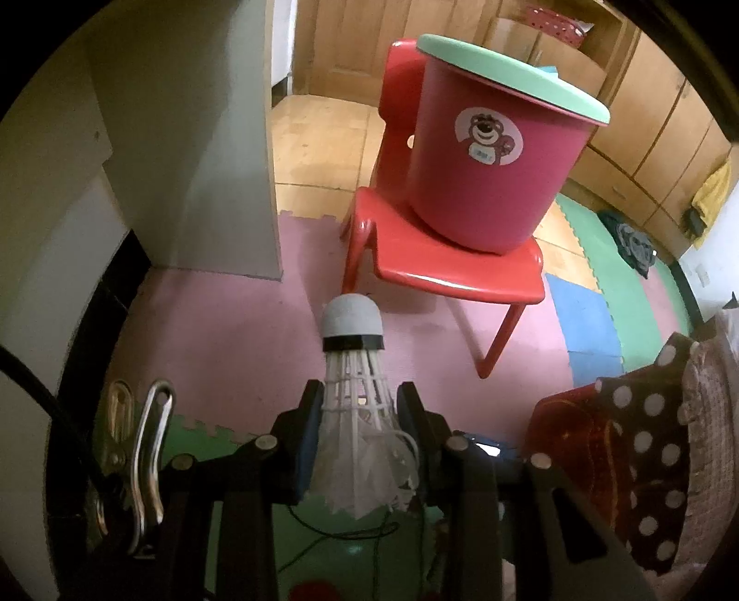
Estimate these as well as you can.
The real-world distance between the red plastic chair seen at (444, 259) and point (228, 346) is approximately 40.3 centimeters.
The real-world distance between point (531, 202) and point (311, 235) is approximately 50.5 centimeters.
Between the red plastic chair seen at (444, 259) and point (311, 235), the one that lies farther from the camera is point (311, 235).
Point (311, 102) appears at a camera distance of 115.6 centimeters.
A straight line from point (547, 169) to point (256, 95) would be 34.0 centimeters long.
